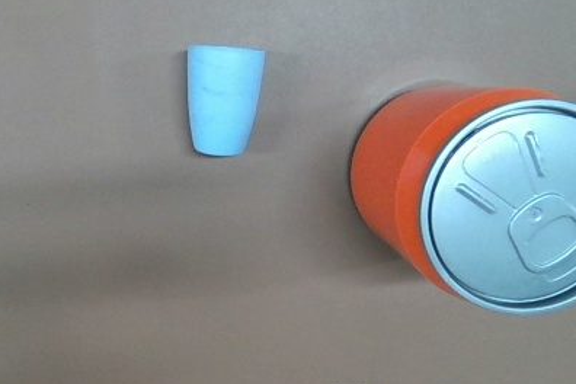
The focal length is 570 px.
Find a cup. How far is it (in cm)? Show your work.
Position in the image: (226, 104)
Edge pixels: (224, 45), (224, 156)
Span in pixels = 156 - 45 = 111 px
Actual span ≈ 11.1 cm
Distance = focal length × actual span / span in pixels = 570 × 11.1 / 111 = 57.0 cm
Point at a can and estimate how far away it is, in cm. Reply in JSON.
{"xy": [396, 182], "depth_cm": 45.9}
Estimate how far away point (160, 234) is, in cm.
64.0
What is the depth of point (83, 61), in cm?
60.4
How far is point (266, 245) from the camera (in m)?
0.639
